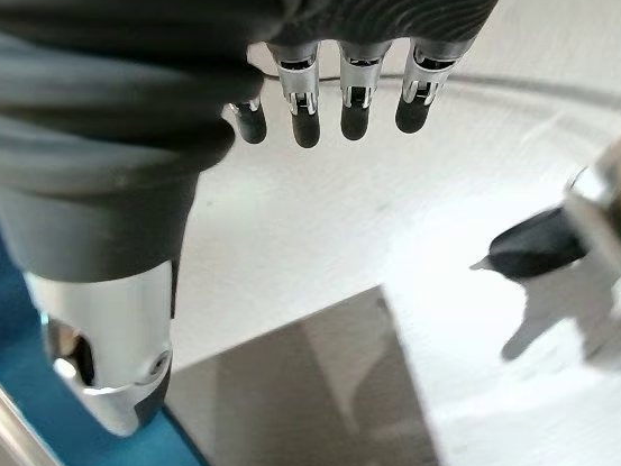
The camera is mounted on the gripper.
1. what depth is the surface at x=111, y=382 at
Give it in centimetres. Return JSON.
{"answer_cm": 8.3}
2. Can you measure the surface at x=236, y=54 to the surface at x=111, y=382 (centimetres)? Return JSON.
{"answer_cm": 7.7}
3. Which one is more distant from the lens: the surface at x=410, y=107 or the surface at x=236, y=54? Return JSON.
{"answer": "surface at x=410, y=107"}
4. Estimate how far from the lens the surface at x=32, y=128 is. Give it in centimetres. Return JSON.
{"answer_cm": 5.2}
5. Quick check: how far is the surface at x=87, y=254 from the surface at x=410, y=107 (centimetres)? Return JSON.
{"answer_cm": 14.2}
